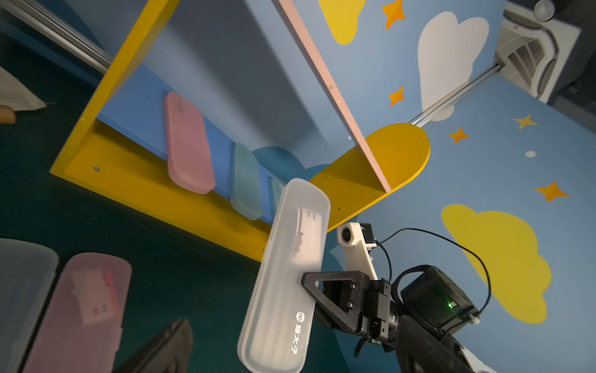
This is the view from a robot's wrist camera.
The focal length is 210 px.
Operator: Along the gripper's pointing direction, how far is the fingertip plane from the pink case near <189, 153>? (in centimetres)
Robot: 28
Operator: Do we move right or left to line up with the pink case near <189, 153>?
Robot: left
